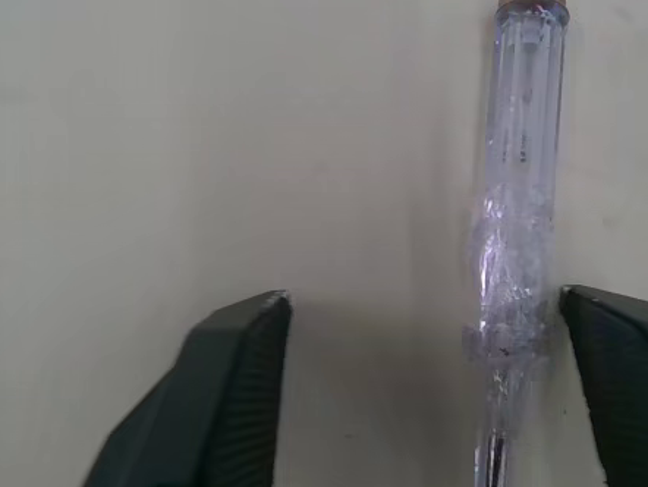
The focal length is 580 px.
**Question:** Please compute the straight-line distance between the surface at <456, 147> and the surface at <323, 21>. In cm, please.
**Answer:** 3.7 cm

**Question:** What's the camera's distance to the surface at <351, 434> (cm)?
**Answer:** 9.6 cm

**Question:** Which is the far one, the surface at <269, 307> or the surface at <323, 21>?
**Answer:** the surface at <323, 21>

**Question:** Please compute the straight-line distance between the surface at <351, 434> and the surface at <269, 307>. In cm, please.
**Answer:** 2.6 cm

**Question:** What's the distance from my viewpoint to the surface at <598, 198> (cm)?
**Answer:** 10.1 cm

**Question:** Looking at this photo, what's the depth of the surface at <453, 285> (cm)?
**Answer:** 10.0 cm

